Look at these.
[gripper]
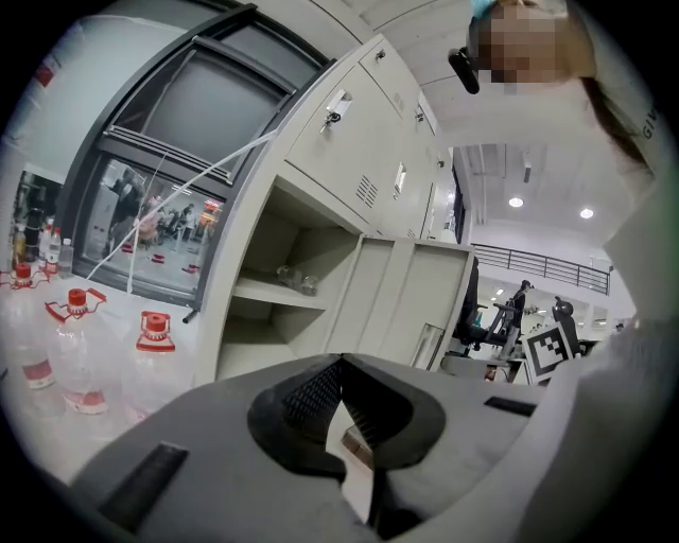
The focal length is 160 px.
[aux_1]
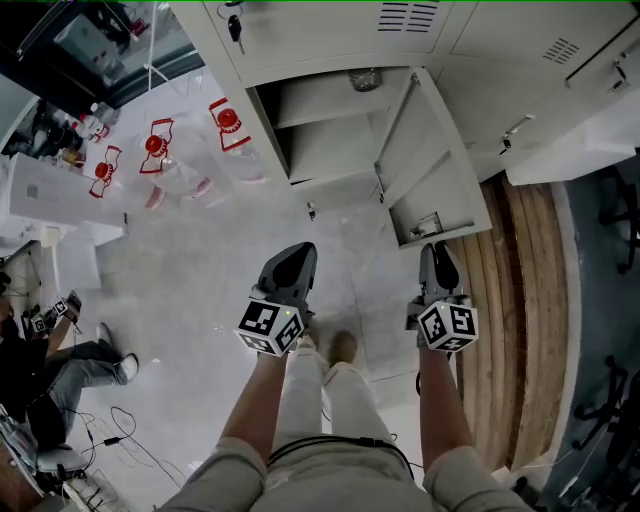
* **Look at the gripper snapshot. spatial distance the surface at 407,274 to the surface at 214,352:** 0.41 m
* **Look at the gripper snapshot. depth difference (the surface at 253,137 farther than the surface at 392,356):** 0.39 m
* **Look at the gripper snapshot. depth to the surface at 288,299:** 0.36 m
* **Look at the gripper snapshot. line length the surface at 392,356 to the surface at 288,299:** 0.27 m
